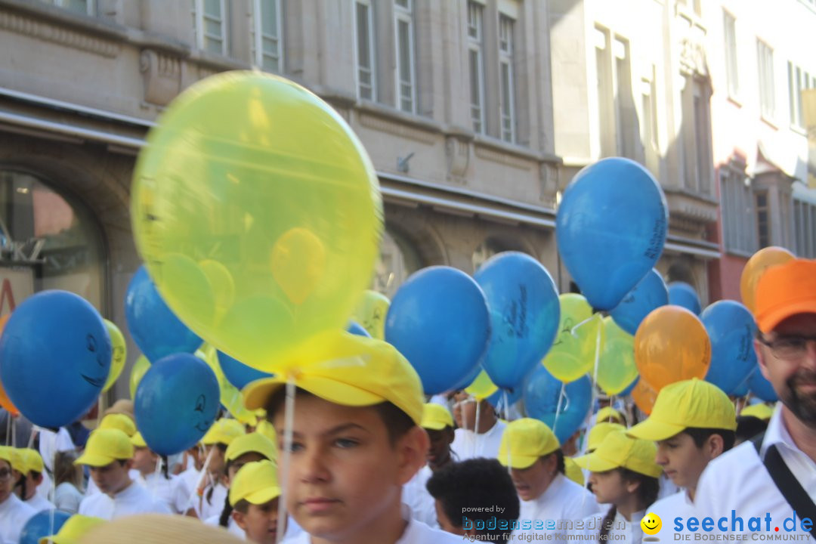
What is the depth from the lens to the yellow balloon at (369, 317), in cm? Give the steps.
Edges: (377, 291), (371, 336)
True size across the view ≈ 28.8 cm
Size in the image = √((377 − 371)² + (336 − 291)²) = 45 px
Focal length ≈ 1090 px
Depth = focal length × true size / size in the image = 1090 × 28.8 / 45 = 697.6 cm
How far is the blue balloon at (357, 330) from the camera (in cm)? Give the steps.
Edges: (346, 330), (370, 336)
True size across the view ≈ 12.0 cm
Size in the image = √((370 − 346)² + (336 − 330)²) = 25 px
Depth = focal length × true size / size in the image = 1090 × 12.0 / 25 = 523.2 cm
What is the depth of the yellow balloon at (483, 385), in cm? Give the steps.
Edges: (488, 375), (469, 396)
True size across the view ≈ 18.1 cm
Size in the image = √((488 − 469)² + (396 − 375)²) = 28 px
Depth = focal length × true size / size in the image = 1090 × 18.1 / 28 = 704.6 cm
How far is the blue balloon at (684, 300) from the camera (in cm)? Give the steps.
Edges: (667, 289), (700, 302)
True size across the view ≈ 31.7 cm
Size in the image = √((700 − 667)² + (302 − 289)²) = 35 px
Depth = focal length × true size / size in the image = 1090 × 31.7 / 35 = 987.2 cm
